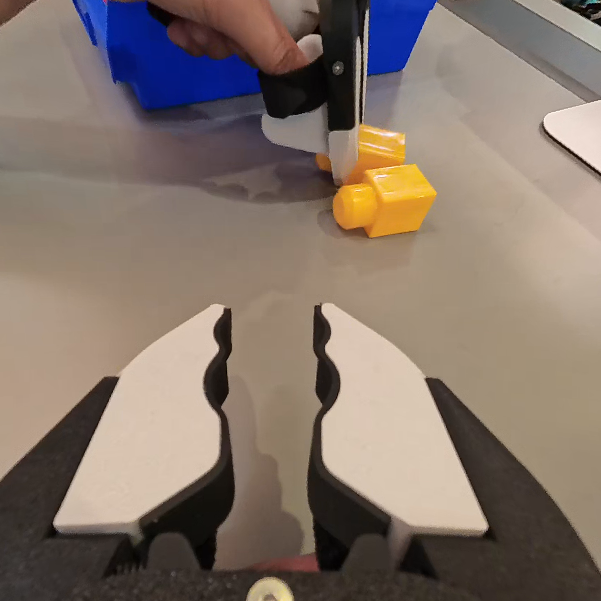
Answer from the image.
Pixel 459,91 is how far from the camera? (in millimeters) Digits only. 416
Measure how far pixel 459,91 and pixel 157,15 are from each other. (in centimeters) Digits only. 30.1
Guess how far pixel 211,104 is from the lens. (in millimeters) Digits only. 344
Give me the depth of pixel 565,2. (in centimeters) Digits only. 285.3
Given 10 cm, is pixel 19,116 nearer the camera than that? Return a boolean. False
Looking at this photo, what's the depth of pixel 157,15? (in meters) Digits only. 0.231
